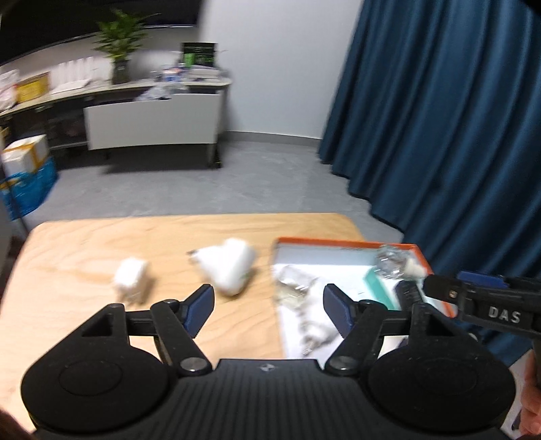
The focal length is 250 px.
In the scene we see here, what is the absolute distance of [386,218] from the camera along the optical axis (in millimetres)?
1117

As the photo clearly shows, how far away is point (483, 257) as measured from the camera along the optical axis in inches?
26.25

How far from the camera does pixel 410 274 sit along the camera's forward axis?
0.967ft

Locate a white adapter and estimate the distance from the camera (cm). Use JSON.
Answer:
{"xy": [230, 268], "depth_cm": 26.4}

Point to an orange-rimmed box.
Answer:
[342, 242]

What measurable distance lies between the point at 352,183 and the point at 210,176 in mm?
712

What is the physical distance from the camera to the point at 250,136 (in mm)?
1507

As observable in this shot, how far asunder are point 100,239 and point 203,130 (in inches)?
31.96

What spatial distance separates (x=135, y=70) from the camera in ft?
3.307

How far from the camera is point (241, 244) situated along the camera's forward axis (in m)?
0.270

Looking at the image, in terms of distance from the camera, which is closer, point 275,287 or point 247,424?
point 247,424

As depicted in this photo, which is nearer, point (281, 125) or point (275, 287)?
point (275, 287)

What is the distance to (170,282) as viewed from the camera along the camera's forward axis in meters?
0.271

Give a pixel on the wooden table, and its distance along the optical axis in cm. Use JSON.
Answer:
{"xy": [101, 244], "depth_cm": 28.6}

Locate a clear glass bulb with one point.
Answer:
[392,262]

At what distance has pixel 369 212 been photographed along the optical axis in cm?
118.2

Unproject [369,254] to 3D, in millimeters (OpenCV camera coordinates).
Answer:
(137, 31, 329)

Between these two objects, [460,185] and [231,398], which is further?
[460,185]

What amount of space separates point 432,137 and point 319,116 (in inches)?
33.95

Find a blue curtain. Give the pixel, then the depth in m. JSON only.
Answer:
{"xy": [439, 118], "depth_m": 0.756}

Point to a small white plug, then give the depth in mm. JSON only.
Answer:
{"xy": [132, 279], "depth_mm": 222}

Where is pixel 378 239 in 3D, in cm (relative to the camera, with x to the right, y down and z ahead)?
(47.3, 3.0, 103.2)

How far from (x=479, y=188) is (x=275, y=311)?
828mm
